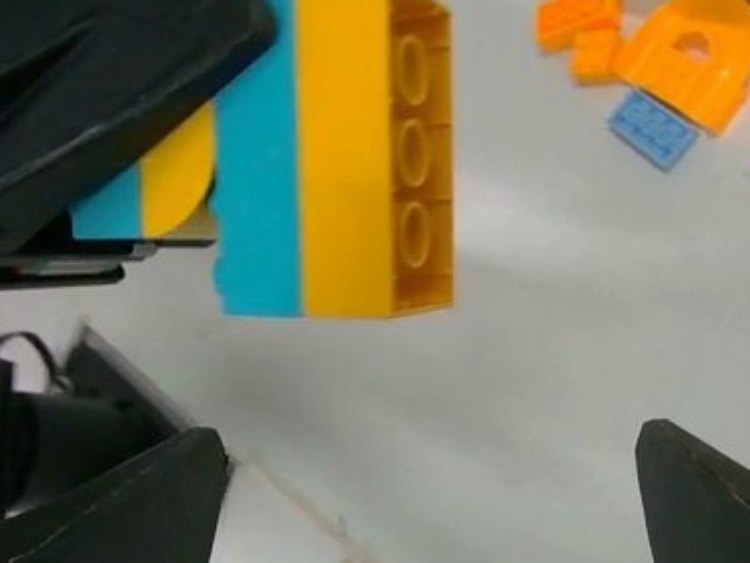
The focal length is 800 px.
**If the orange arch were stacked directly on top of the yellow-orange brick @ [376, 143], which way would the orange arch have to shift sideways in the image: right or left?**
left

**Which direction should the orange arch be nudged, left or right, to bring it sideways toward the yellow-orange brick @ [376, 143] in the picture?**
left

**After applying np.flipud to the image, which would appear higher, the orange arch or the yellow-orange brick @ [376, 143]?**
the yellow-orange brick

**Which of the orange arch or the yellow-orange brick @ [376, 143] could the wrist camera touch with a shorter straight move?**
the yellow-orange brick

